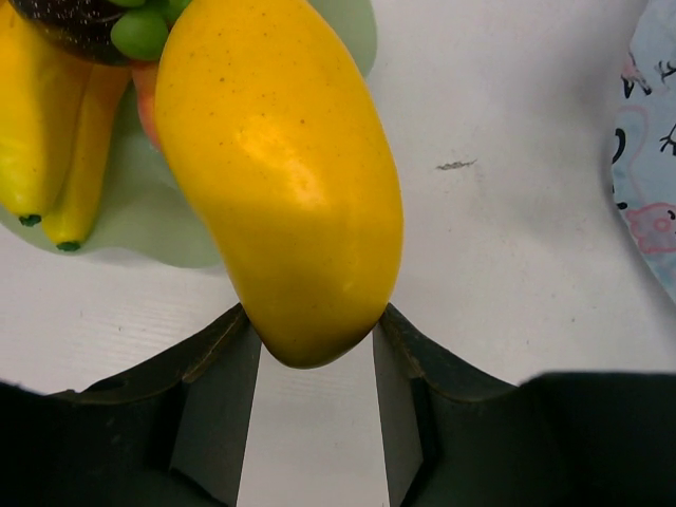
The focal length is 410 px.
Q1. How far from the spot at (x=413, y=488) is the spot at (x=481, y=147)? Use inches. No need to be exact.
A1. ~10 inches.

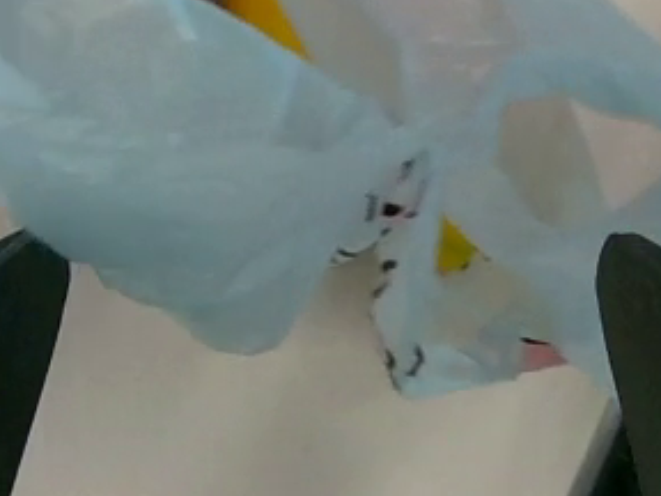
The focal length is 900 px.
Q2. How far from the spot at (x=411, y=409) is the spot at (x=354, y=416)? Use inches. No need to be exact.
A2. ~1 inch.

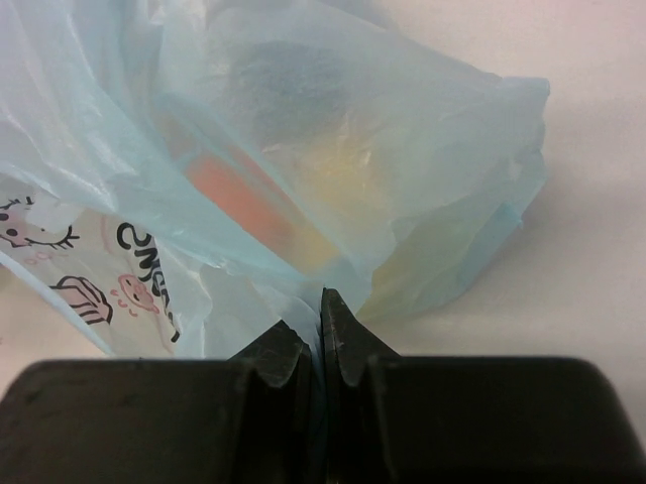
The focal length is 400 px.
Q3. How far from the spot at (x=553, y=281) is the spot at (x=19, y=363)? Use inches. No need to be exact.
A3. ~18 inches.

